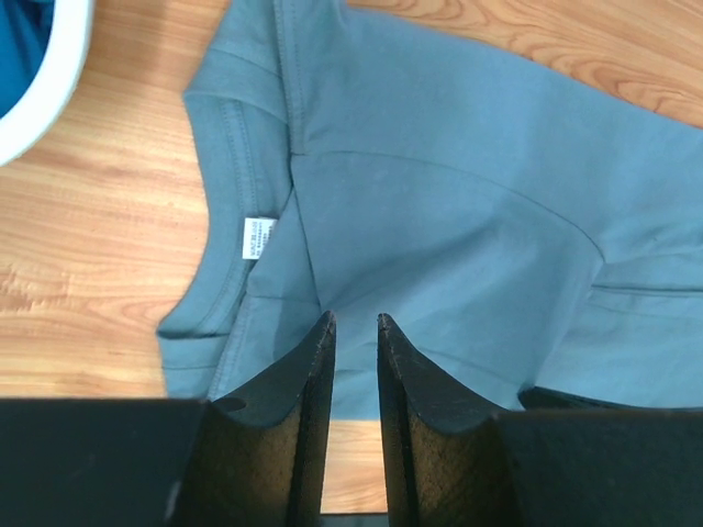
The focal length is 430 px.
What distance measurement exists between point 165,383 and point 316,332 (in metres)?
0.20

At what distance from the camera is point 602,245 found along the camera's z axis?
1.080 feet

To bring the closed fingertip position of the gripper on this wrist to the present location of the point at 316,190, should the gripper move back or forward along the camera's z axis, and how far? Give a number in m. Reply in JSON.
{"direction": "forward", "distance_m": 0.108}

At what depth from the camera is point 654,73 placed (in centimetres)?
29.5

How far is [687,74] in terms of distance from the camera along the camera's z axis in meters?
0.30

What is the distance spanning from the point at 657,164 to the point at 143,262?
0.36 m

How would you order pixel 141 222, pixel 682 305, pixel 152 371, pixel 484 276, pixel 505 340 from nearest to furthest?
pixel 141 222
pixel 152 371
pixel 484 276
pixel 505 340
pixel 682 305

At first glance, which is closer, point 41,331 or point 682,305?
point 41,331

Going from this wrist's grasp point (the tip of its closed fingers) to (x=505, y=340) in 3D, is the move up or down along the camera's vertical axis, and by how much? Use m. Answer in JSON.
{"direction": "down", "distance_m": 0.037}

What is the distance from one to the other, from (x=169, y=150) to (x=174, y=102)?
26 millimetres

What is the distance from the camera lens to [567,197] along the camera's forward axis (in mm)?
305

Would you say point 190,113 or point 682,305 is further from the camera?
point 682,305

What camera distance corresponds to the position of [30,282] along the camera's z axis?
0.24 metres

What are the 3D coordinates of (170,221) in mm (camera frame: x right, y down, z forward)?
(-111, -27, 252)

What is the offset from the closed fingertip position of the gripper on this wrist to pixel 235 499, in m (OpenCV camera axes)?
(-0.011, 0.002, -0.108)

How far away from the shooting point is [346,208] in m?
0.27

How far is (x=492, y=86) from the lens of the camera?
0.862 feet

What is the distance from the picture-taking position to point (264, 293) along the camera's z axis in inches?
10.52

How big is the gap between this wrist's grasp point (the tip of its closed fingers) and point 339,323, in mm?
132

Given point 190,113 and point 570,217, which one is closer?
point 190,113

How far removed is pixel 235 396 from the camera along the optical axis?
78 millimetres

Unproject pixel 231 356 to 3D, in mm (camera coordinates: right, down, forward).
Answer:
(-81, 57, 271)

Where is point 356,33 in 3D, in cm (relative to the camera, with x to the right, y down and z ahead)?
(-0.1, -12.8, 23.4)

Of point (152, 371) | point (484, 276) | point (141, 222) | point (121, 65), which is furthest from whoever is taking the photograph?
point (484, 276)

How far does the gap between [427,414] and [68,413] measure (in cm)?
5.0

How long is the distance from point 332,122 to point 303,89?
24 millimetres

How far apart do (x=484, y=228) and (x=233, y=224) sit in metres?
0.17
